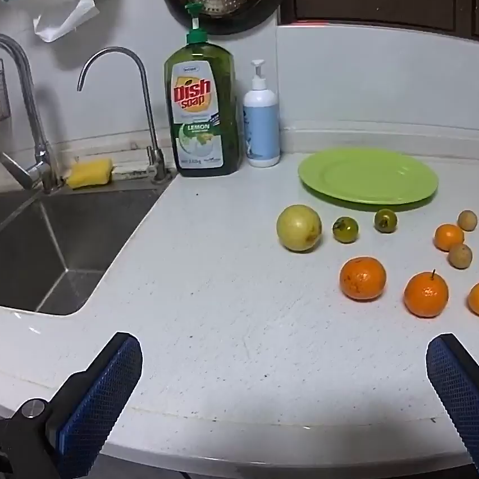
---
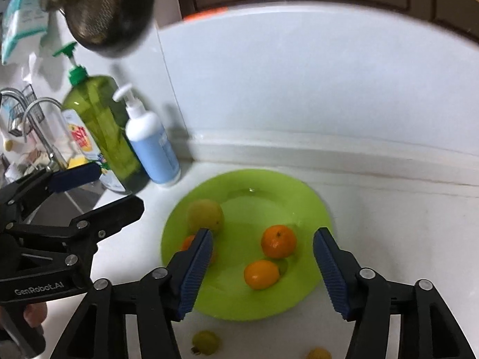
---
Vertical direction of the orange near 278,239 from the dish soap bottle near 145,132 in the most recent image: down
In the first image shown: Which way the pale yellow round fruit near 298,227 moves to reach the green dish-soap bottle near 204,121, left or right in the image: left.
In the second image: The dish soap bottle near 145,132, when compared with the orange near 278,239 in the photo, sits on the left.
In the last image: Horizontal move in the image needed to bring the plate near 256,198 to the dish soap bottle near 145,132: left.
